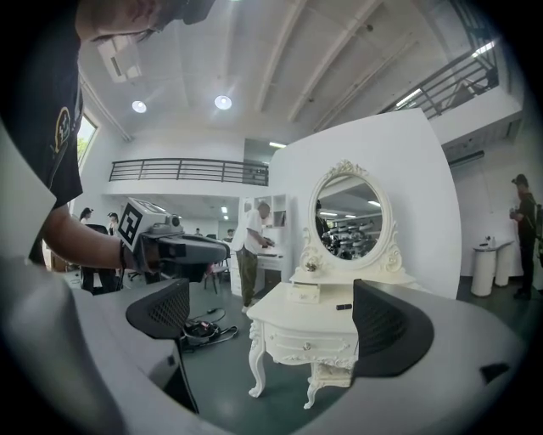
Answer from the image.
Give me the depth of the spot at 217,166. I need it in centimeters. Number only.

379.9

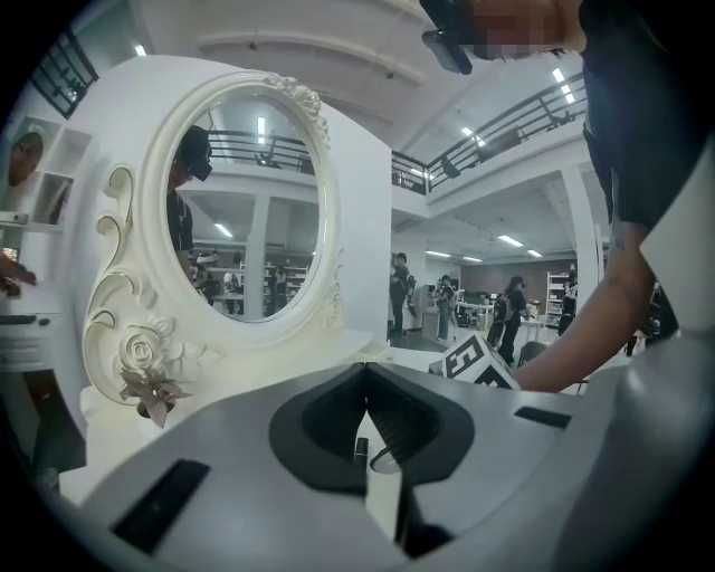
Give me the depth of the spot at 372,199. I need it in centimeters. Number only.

95.1

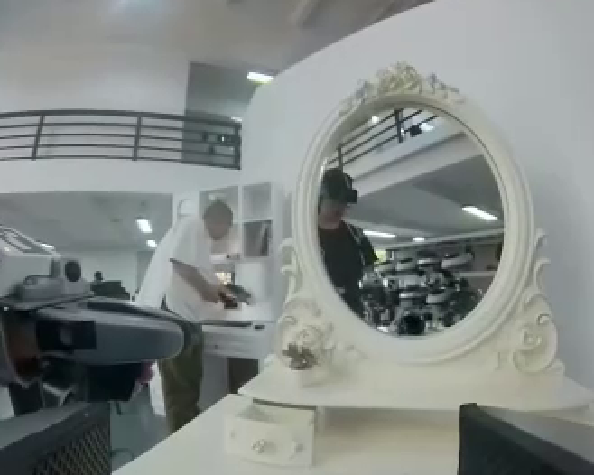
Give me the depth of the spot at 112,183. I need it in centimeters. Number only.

316.7

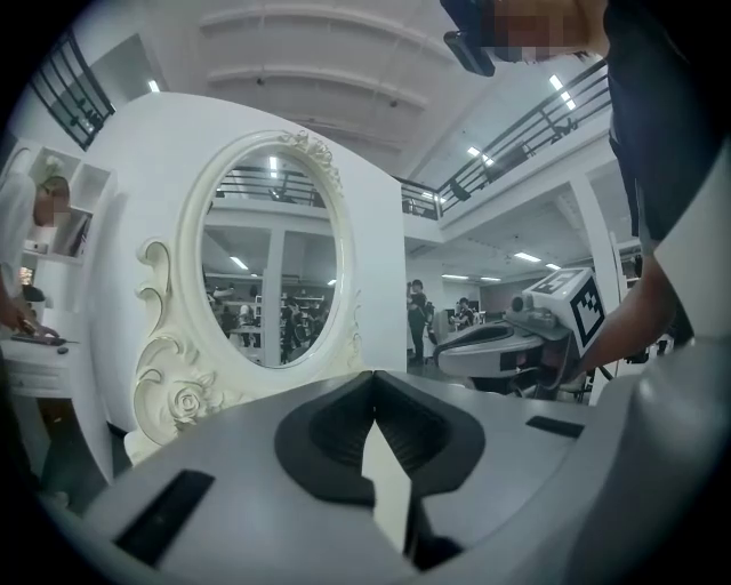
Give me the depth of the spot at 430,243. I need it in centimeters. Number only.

332.8

